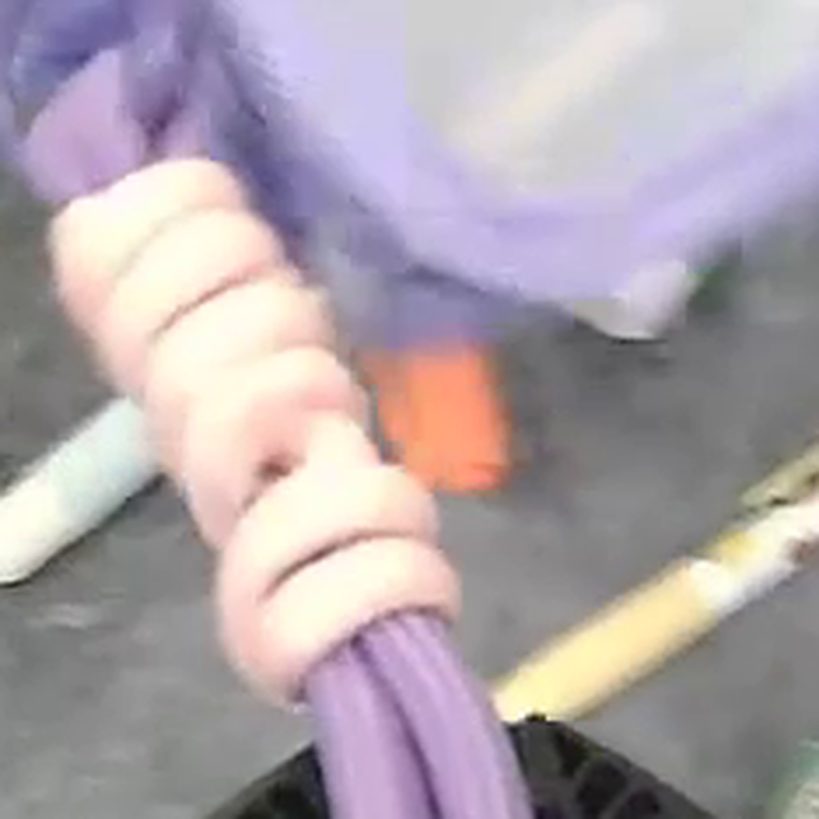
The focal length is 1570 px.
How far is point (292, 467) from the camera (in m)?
0.118
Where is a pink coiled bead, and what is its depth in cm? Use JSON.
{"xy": [246, 414], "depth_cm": 11.5}
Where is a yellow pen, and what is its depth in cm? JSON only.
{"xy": [771, 544], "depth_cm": 26.4}
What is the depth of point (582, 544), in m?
0.263
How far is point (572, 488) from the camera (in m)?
0.264
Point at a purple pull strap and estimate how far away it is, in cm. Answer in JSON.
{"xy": [411, 691], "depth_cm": 11.0}
